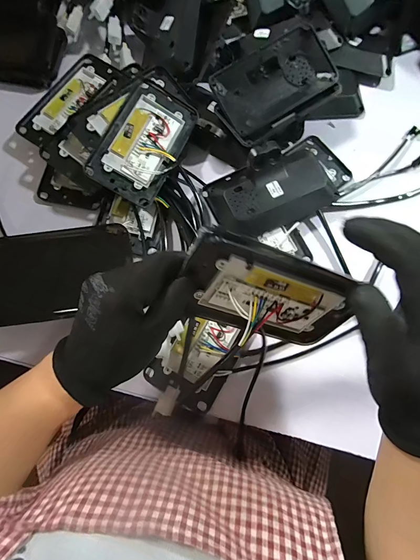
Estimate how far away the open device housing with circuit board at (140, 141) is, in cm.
39.3
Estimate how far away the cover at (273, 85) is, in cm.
40.4
